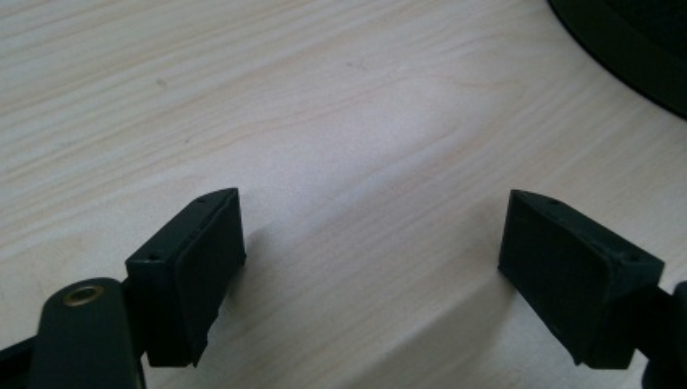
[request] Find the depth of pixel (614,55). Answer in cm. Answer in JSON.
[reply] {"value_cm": 13.2}
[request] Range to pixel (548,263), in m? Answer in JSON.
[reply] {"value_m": 0.075}
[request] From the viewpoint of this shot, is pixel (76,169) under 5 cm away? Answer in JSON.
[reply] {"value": false}
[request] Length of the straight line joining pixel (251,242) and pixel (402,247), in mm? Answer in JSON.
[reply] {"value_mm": 46}
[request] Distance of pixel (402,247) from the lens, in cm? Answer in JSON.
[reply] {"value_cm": 10.7}
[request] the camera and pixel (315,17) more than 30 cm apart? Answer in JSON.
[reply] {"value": false}
